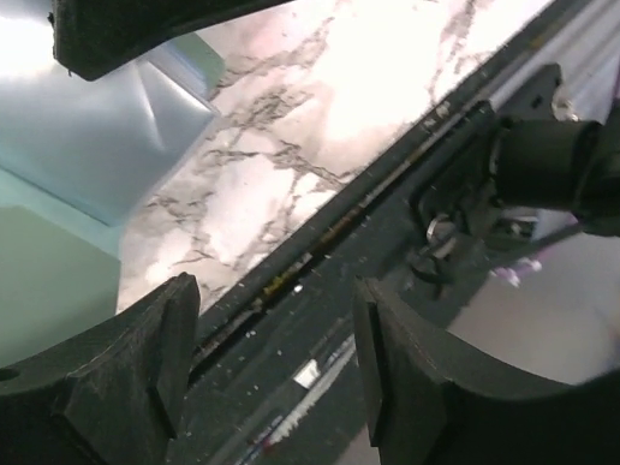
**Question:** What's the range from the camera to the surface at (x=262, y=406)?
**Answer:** 260 millimetres

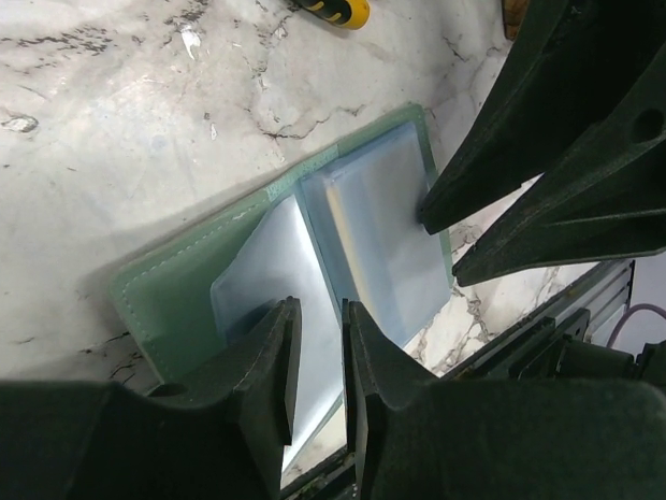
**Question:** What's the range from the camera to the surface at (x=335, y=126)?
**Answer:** 172 millimetres

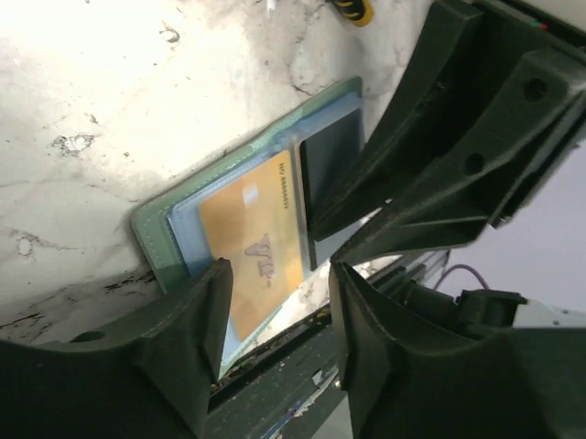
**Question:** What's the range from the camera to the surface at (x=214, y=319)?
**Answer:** 119 millimetres

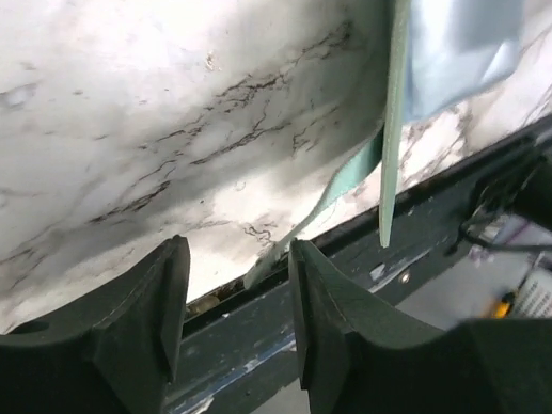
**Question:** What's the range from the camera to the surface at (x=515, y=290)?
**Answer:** 842 millimetres

